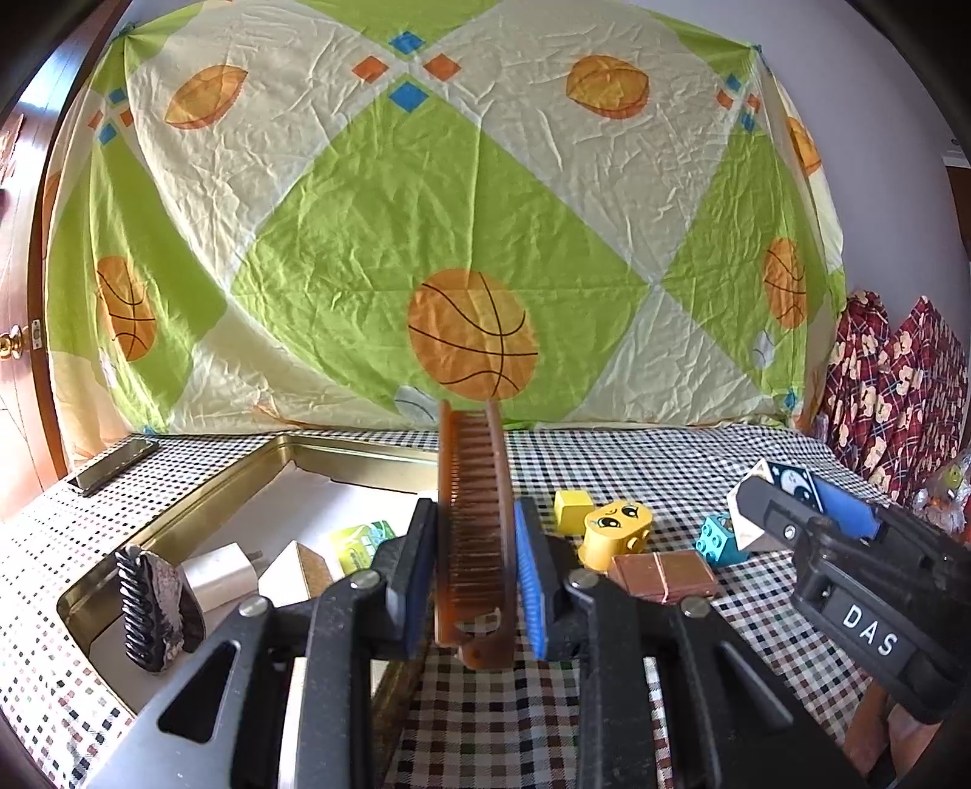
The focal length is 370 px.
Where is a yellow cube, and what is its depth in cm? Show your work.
Location: (571, 505)
Opposite edges: (574, 490), (574, 535)
Span in pixels = 535 − 490 = 45 px
Actual span ≈ 3.6 cm
Depth = focal length × actual span ÷ span in pixels = 370 × 3.6 ÷ 45 = 29.6 cm
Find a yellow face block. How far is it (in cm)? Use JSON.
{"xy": [618, 527], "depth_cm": 24.2}
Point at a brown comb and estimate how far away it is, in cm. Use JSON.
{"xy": [477, 527], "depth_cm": 11.1}
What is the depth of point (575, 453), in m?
0.426
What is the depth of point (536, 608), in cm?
7.3
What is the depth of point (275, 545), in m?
0.238
